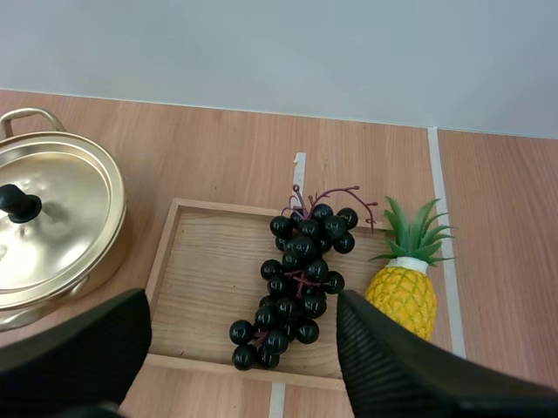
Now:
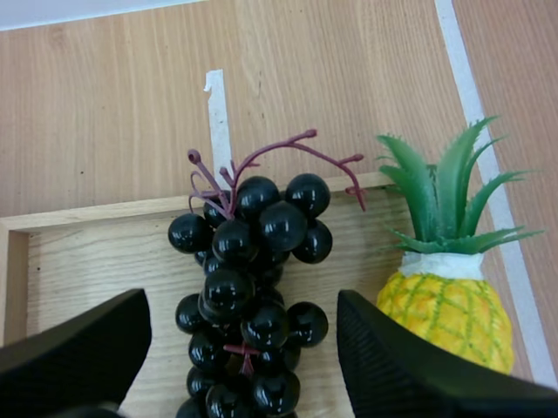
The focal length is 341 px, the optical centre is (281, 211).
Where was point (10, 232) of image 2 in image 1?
[178, 206]
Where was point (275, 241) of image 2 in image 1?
[329, 232]
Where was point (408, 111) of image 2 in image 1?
[405, 198]
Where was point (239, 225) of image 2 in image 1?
[313, 221]
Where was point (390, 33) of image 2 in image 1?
[402, 156]
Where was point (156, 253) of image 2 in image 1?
[250, 238]
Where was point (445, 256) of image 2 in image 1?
[409, 258]
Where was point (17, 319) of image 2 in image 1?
[167, 253]
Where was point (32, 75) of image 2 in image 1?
[199, 131]
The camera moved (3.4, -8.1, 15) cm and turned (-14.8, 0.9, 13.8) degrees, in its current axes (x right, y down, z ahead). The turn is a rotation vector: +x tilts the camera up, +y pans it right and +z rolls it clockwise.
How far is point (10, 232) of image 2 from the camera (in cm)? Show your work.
In image 1: (178, 206)
Lens distortion: small
With the camera's turn undone = (178, 206) rotated by (14.8, -0.9, -13.8) degrees = (160, 143)
Shift in x = 160 - 10 = 150 px
Pixels from centre = 160 - 281 = -121 px
Depth = (focal length × move right - pixels from centre × move ahead) / shift = (341 × 3.4 - (-121) × 15) / 150 = (1159.4 - (-1815)) / 150 = 2974.4 / 150 = 19.8 cm
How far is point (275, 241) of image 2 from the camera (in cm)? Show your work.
In image 1: (329, 232)
Lens distortion: small
With the camera's turn undone = (329, 232) rotated by (14.8, -0.9, -13.8) degrees = (318, 132)
Shift in y = 132 - 241 = -109 px
Pixels from centre = 132 - 211 = -79 px
Depth = (focal length × move down - pixels from centre × move ahead) / shift = (341 × (-8.1) - (-79) × 15) / (-109) = (-2762.1 - (-1185)) / (-109) = -1577.1 / (-109) = 14.5 cm
